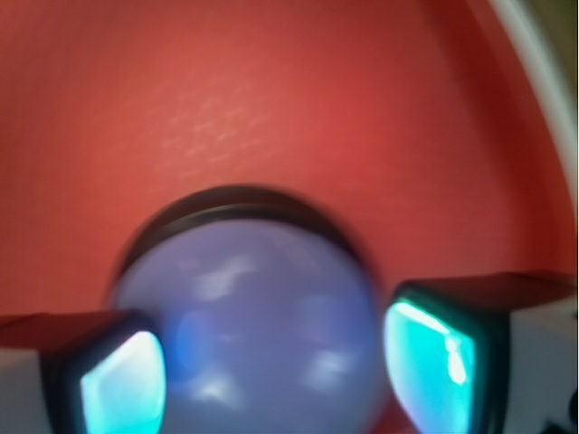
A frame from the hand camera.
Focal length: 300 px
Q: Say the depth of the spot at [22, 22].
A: Approximately 9.2 centimeters.
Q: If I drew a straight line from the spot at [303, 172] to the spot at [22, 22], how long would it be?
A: Looks like 11.4 centimeters.
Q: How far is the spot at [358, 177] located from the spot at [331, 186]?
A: I'd say 1.0 centimeters.
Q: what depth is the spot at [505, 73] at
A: The spot at [505, 73] sits about 9.2 centimeters away.
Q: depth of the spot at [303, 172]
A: It's 10.3 centimeters away.
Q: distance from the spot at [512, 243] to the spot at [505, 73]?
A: Roughly 6.4 centimeters.
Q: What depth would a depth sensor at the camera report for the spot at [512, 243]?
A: That's 11.1 centimeters.
